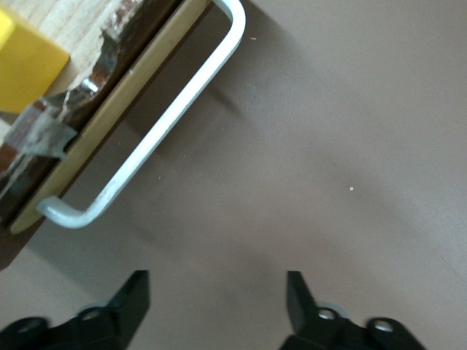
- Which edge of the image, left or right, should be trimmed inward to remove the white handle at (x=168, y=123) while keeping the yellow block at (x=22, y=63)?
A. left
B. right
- B.
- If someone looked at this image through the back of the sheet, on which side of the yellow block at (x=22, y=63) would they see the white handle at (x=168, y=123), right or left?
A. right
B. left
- B.
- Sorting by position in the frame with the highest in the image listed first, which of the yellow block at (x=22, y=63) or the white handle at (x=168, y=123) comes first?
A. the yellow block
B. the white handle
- A.
